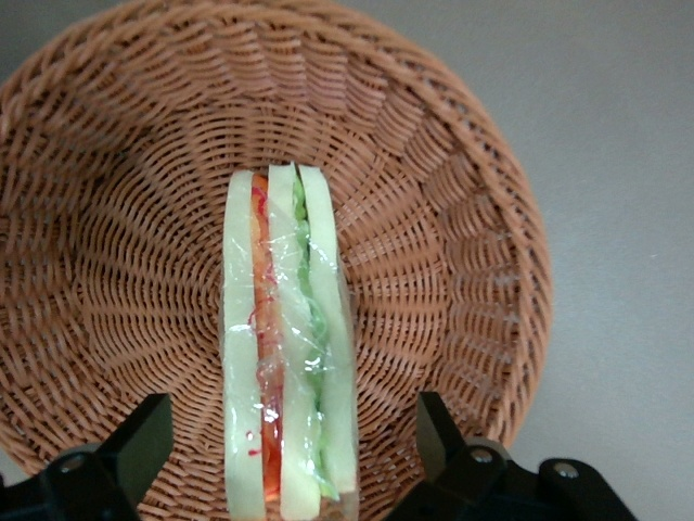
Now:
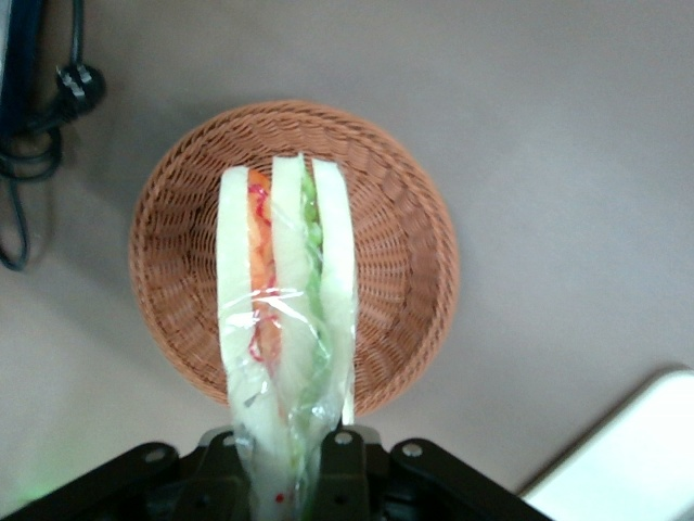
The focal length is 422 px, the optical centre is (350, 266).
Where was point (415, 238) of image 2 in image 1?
[469, 281]
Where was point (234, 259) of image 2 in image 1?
moved
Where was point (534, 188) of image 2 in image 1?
[657, 226]
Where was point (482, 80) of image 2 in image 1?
[611, 38]
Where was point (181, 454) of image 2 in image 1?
out of view
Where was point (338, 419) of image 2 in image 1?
on the gripper
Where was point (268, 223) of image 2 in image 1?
moved
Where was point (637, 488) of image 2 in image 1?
out of view
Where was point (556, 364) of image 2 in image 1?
[640, 498]
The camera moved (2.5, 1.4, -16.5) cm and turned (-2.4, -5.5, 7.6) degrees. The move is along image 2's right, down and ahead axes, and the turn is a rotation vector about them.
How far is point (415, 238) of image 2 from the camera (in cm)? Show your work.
Same point in image 1: (469, 281)
Lens distortion: small
Corrected for the turn = (469, 281) rotated by (2.4, 5.5, -7.6) degrees = (514, 244)
Disparity in x = 514 - 415 = 99 px
Pixels from centre = 514 - 350 = 164 px
Depth = (focal length * move right - pixels from centre * move ahead) / disparity = (422 * 2.5 - 164 * (-16.5)) / 99 = (1055 - (-2706)) / 99 = 3761 / 99 = 38.0 cm
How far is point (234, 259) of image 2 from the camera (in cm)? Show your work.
Same point in image 1: it moved, so can't triangulate
Estimated depth: about 12.3 cm
